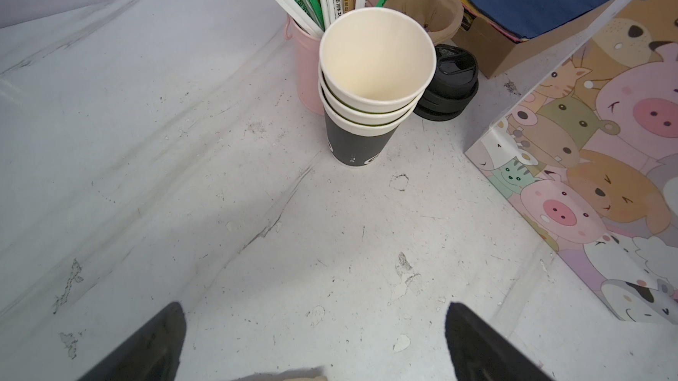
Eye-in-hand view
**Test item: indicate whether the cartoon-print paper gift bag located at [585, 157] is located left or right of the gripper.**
right

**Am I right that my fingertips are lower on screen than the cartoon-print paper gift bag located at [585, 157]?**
yes

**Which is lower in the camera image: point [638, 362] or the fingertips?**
point [638, 362]

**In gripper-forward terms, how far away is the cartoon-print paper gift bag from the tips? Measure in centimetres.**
roughly 12.5 centimetres

